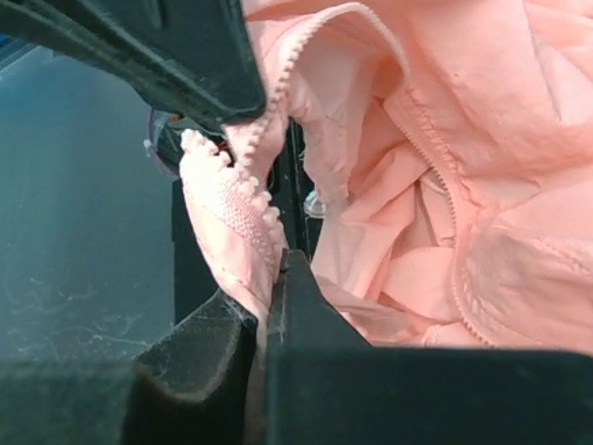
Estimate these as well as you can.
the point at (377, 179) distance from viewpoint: 37 centimetres
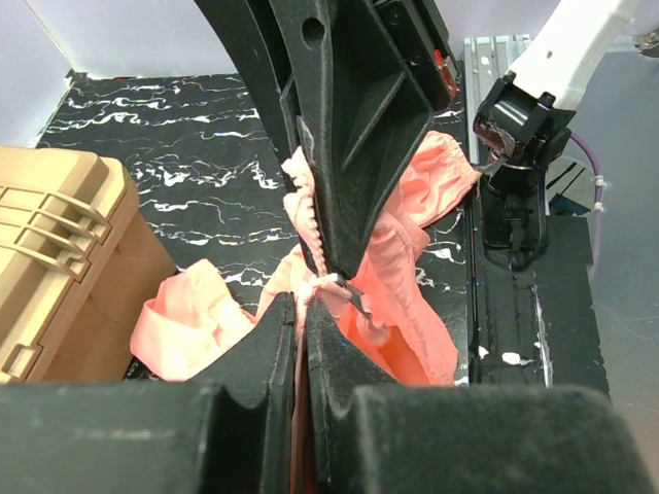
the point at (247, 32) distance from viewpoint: 15 centimetres
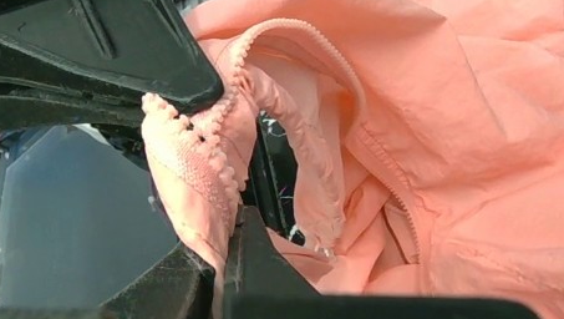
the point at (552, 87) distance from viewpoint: 35 centimetres
